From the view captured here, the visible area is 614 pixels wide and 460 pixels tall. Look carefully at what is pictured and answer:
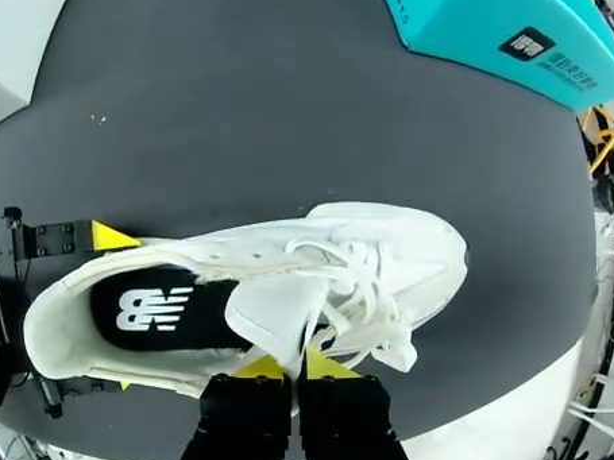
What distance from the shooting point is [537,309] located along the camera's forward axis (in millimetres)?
263

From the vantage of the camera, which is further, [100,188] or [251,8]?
[251,8]

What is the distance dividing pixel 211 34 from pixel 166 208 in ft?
0.56

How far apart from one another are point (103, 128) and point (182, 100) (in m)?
0.08

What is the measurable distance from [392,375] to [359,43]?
0.32m

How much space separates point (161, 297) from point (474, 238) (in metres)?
0.27

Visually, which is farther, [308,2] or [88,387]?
[308,2]

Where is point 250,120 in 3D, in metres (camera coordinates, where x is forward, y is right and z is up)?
(0.216, -0.045, 0.089)

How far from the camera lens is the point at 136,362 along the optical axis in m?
0.14

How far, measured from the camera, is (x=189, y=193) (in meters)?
0.21

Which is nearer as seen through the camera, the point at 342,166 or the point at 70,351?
the point at 70,351

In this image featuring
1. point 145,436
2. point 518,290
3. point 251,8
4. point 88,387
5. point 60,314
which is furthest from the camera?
point 518,290

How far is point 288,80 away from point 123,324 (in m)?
0.23

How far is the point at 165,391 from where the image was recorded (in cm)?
19.7

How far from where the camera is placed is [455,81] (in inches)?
9.91

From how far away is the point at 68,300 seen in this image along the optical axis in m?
0.11

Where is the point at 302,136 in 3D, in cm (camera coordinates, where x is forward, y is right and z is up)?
(22.2, -0.3, 7.5)

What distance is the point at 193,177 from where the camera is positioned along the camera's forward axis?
0.682 ft

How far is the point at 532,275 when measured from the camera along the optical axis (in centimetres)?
26.1

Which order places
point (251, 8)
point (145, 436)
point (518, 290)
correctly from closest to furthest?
point (145, 436) → point (251, 8) → point (518, 290)

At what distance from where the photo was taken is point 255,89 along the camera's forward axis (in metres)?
0.22

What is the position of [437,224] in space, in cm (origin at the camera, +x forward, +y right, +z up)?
(18.6, 9.2, 0.5)

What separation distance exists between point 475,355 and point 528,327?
9.7cm
